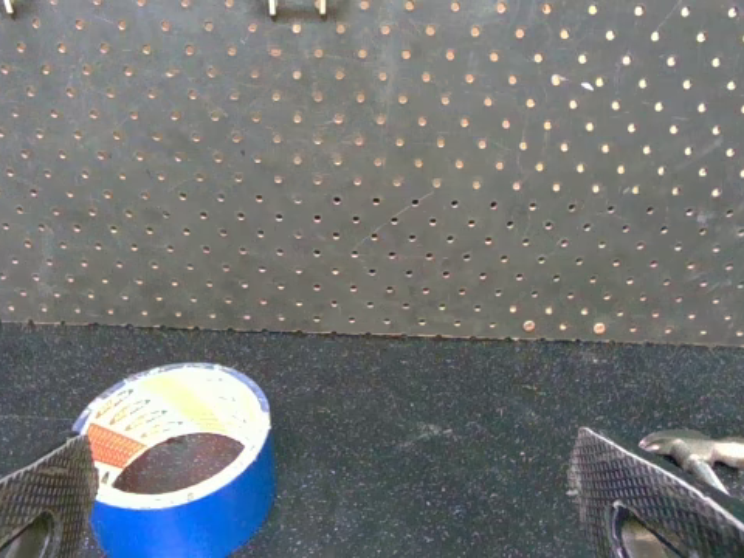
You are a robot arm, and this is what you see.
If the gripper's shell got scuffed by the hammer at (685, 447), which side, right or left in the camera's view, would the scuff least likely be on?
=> Left.
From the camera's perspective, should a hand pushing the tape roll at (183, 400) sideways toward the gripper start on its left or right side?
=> Left.
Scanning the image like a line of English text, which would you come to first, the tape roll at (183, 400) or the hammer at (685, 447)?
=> The tape roll.
